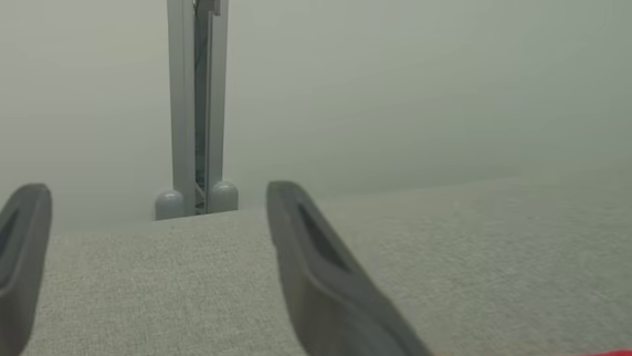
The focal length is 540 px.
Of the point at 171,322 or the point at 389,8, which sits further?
the point at 389,8

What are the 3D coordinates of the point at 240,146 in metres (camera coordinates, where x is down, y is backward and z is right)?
(-0.043, -0.740, -0.101)

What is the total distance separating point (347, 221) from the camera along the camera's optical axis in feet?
1.480

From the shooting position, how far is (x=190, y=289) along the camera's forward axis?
0.346 meters

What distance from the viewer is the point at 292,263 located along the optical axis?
0.092 meters

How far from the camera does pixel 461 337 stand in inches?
13.09

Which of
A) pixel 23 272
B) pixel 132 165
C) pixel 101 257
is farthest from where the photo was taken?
pixel 132 165

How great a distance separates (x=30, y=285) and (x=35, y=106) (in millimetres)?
596

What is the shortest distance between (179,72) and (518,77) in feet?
1.563

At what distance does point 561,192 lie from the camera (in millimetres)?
542

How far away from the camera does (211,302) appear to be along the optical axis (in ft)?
1.099

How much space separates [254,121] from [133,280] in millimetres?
407

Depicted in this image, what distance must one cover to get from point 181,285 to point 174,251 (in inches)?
1.87

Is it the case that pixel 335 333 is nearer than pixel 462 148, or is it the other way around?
pixel 335 333

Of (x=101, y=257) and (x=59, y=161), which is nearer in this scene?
(x=101, y=257)

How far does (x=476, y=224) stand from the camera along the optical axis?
0.464 metres

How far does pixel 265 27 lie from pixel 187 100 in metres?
0.132

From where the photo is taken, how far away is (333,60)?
2.387ft

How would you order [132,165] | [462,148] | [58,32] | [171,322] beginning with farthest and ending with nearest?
[462,148] → [132,165] → [58,32] → [171,322]

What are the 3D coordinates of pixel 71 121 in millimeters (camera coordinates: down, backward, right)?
(-69, -615, -294)

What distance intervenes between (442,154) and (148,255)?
56.8cm

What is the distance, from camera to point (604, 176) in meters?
0.586

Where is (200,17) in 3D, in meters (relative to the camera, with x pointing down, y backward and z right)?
(-0.195, -0.639, -0.136)
